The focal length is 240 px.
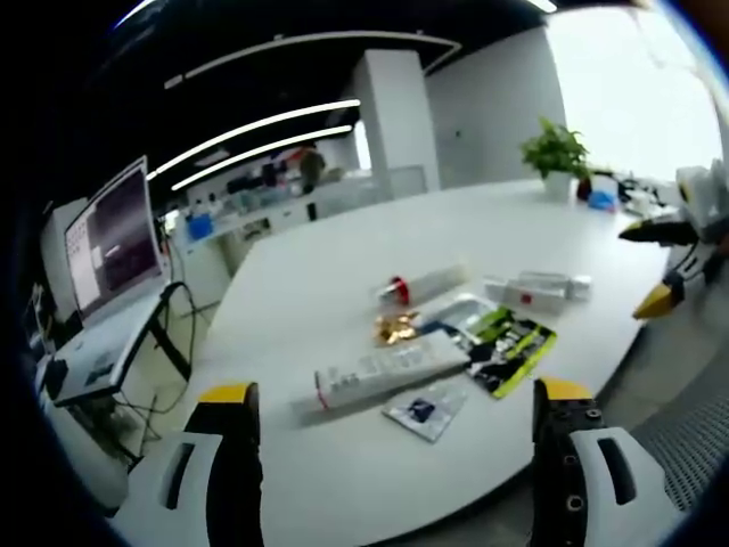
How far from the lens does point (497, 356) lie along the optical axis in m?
0.24

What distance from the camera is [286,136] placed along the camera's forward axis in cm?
403.1

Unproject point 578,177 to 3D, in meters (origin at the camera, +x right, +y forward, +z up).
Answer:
(0.825, 0.733, 0.450)

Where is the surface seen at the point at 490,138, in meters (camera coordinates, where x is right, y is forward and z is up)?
(1.247, 2.381, 1.734)

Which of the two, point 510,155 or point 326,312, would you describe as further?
point 510,155

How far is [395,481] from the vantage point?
142mm

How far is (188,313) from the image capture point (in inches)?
81.17

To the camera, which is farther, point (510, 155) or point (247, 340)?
point (510, 155)

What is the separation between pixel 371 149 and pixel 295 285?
2.77 meters

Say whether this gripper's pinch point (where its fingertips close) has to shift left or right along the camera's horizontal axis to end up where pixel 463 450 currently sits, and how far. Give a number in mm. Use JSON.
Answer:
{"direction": "right", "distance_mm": 64}

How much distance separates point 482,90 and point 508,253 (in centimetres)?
293.3

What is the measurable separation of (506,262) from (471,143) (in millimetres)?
2969

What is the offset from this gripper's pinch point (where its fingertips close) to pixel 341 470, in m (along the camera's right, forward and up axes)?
(-0.037, 0.032, -0.109)

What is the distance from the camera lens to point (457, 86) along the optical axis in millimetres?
2335

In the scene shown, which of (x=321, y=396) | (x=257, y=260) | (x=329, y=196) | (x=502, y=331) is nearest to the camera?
(x=321, y=396)

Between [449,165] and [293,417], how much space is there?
3.58m

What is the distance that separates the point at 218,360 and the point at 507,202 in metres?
1.05

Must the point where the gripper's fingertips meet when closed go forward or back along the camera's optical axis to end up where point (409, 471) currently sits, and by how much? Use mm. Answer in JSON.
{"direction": "forward", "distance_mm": 25}

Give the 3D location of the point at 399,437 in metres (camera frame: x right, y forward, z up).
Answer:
(0.010, 0.181, -0.137)

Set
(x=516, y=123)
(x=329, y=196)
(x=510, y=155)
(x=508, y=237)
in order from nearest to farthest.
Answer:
(x=508, y=237) → (x=329, y=196) → (x=516, y=123) → (x=510, y=155)

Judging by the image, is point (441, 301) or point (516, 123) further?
point (516, 123)

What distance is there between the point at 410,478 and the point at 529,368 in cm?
15.9

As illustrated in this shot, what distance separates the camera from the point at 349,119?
13.906ft

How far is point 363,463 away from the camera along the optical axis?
0.16 m

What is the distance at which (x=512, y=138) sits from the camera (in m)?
2.13

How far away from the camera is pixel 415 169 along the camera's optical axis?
1962mm

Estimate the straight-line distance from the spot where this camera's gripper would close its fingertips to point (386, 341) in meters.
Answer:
0.17
